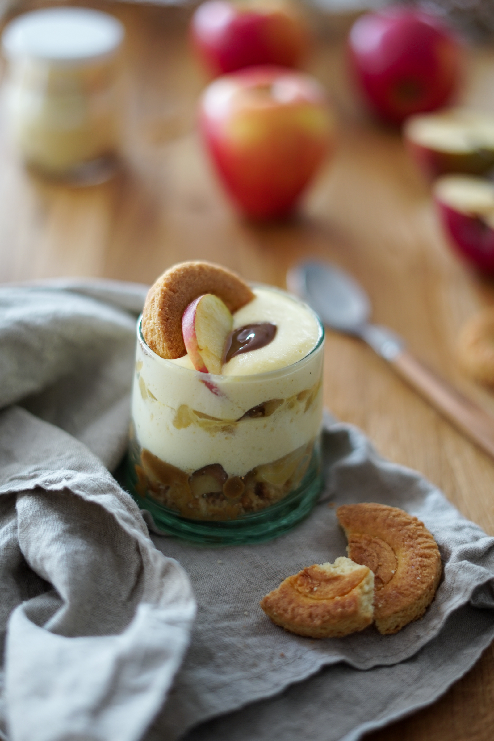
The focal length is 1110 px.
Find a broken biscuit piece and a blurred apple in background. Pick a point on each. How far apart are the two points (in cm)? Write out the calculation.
Broken biscuit piece: pixel (324, 600), depth ≈ 37.2 cm
Blurred apple in background: pixel (266, 136), depth ≈ 64.5 cm
Offset in the image plane ≈ 21.4 cm
Depth offset = 64.5 - 37.2 = 27.3 cm
Total distance = √(offset in the image plane² + depth offset²) = √(21.4² + 27.3²) = 34.7 cm
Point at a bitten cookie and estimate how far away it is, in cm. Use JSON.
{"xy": [392, 561], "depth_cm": 39.1}
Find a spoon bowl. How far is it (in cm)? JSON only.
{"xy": [331, 295], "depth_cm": 58.3}
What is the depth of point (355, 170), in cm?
75.7
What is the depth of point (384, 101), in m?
0.804
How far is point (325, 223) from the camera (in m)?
0.683
